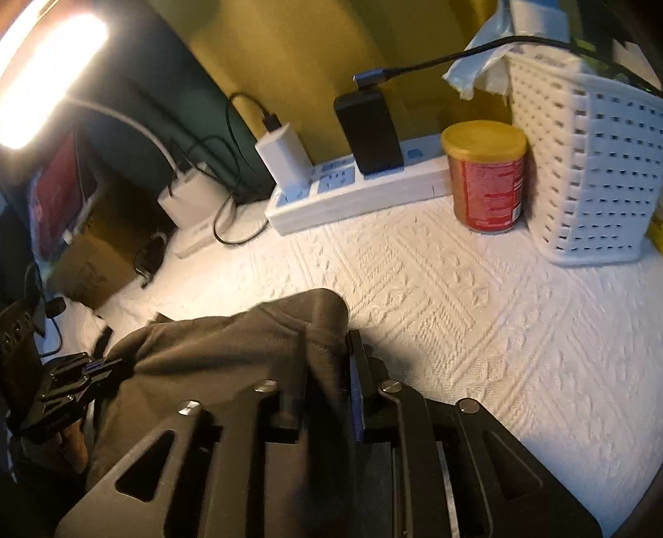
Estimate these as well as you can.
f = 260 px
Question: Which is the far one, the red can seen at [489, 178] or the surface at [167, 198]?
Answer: surface at [167, 198]

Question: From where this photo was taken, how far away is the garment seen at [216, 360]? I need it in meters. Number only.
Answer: 0.134

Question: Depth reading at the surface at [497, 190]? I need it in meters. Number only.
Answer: 0.116

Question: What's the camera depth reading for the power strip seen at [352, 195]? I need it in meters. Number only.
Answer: 0.189

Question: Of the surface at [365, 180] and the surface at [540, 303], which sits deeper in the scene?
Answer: surface at [365, 180]

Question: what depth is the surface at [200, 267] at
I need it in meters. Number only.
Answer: 0.259

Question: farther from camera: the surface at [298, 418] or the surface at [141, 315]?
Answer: surface at [141, 315]

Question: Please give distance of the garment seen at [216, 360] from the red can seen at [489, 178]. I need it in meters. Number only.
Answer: 0.187

